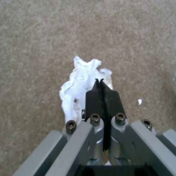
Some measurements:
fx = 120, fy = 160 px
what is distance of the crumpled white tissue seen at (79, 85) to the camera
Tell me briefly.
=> 16.6cm.
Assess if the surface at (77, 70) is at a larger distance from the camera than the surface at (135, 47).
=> No.
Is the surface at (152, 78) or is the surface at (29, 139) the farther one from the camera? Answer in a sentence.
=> The surface at (152, 78) is deeper.
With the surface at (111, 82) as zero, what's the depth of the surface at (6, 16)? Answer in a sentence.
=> The gap is 4.3cm.
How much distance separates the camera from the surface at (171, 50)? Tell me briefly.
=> 21.9cm from the camera.
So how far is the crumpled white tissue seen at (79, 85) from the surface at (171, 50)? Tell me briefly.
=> 18.3cm
